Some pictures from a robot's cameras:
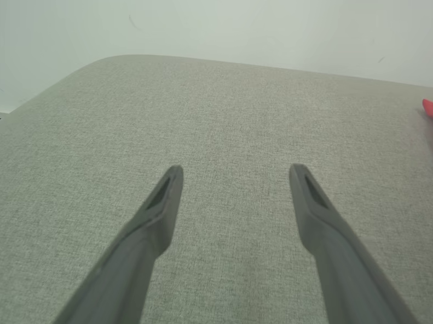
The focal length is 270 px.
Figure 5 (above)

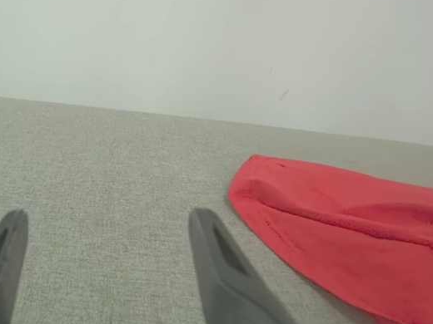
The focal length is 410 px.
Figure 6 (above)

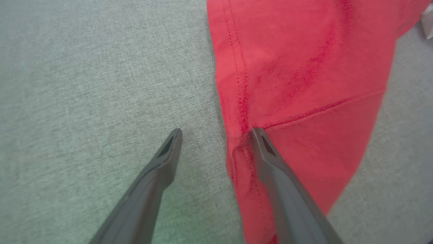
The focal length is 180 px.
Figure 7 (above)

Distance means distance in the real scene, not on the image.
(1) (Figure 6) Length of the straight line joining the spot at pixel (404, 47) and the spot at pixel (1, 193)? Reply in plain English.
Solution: distance from the spot at pixel (404, 47) to the spot at pixel (1, 193) is roughly 65.2 centimeters
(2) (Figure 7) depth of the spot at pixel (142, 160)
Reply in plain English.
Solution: The estimated depth of the spot at pixel (142, 160) from the camera is 9.7 centimeters.
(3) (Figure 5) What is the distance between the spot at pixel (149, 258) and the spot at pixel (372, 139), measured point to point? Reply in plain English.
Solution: A string stretched from the spot at pixel (149, 258) to the spot at pixel (372, 139) would measure 27.3 centimeters.
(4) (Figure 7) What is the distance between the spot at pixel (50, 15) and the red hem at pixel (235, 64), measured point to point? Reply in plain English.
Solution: Going straight from the spot at pixel (50, 15) to the red hem at pixel (235, 64) covers 17.7 centimeters.
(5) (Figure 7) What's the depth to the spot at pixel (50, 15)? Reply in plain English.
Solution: The distance between the lens and the spot at pixel (50, 15) is 14.9 centimeters.
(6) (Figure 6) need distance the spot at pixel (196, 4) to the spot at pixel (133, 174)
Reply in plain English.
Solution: The segment joining the spot at pixel (196, 4) and the spot at pixel (133, 174) has a length of 37.9 centimeters.
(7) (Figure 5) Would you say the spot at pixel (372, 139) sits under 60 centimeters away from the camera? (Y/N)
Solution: Y
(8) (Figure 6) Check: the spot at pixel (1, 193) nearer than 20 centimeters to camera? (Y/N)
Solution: N
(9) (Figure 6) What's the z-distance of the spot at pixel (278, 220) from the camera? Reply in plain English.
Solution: The spot at pixel (278, 220) sits 30.3 centimeters from the camera.
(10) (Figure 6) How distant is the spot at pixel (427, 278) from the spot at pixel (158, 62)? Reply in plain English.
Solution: The spot at pixel (158, 62) and the spot at pixel (427, 278) sit about 48.7 centimeters from each other.
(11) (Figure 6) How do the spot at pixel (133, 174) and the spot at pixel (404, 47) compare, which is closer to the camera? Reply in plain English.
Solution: Of the spot at pixel (133, 174) and the spot at pixel (404, 47), nearest the camera position is the spot at pixel (133, 174).
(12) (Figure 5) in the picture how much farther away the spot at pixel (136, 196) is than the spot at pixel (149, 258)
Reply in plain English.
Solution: The difference in camera distance, the spot at pixel (136, 196) minus the spot at pixel (149, 258), is 14.1 centimeters.
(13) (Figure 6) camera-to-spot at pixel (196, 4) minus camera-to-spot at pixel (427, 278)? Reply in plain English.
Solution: Compared with the spot at pixel (427, 278), the spot at pixel (196, 4) is farther from the lens by 35.4 centimeters.
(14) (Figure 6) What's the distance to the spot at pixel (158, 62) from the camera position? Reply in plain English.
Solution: The distance from the camera to the spot at pixel (158, 62) is 64.4 centimeters.
